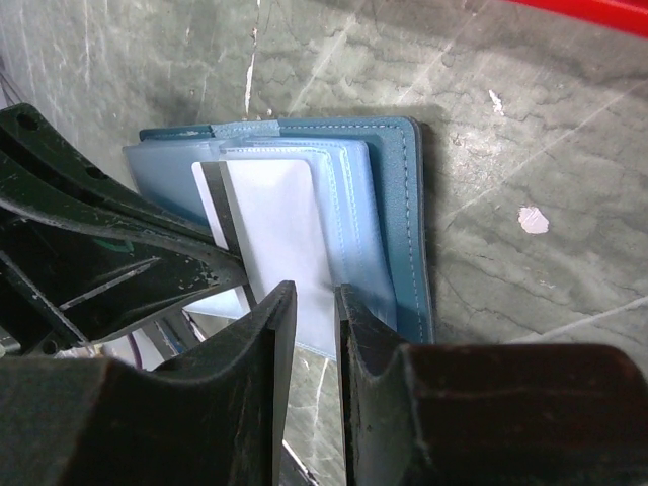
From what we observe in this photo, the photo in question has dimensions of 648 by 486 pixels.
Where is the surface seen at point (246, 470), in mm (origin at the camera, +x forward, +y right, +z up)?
(72, -16, -42)

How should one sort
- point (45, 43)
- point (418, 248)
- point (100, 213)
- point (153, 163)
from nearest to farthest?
point (418, 248) → point (100, 213) → point (153, 163) → point (45, 43)

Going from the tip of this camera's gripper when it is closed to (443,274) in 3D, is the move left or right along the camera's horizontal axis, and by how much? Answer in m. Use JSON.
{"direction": "right", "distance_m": 0.038}

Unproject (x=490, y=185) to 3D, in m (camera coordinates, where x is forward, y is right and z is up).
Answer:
(0.103, 0.041, 0.014)

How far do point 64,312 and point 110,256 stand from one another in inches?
1.25

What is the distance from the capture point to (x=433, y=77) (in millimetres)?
104

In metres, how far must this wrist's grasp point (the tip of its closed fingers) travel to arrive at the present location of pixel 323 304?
0.013

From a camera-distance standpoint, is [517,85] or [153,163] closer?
[517,85]

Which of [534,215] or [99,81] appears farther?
[99,81]

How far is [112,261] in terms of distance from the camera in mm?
170

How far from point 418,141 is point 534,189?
0.106ft

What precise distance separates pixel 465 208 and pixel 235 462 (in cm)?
8.3

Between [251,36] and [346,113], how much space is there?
0.054m

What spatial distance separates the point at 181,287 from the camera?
0.573 ft

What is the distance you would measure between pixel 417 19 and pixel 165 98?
0.162 m

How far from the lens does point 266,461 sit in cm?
8.2

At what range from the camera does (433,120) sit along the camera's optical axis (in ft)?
0.354

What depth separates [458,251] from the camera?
117 millimetres

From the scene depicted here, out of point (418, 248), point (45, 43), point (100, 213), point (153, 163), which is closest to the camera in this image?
point (418, 248)

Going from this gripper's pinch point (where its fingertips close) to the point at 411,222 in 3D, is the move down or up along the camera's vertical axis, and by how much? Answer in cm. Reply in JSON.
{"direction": "up", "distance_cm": 2.2}

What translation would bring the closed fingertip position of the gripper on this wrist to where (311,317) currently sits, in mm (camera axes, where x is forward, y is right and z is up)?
(17, -5, -15)

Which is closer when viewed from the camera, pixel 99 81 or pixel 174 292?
pixel 174 292

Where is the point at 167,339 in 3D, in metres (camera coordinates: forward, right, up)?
(0.361, -0.150, -0.091)

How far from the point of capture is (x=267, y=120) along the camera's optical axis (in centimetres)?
15.4

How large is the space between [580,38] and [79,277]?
0.639 ft

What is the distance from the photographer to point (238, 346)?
0.084 m

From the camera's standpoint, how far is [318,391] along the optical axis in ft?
0.677
